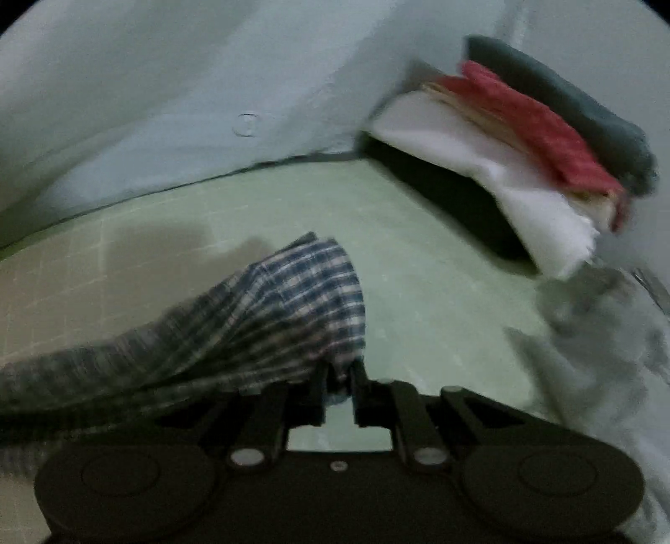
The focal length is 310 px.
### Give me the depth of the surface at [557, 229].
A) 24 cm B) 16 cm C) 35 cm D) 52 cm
A

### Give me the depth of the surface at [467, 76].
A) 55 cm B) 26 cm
B

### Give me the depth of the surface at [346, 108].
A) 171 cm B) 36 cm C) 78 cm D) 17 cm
B

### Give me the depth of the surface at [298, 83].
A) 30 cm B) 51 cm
A

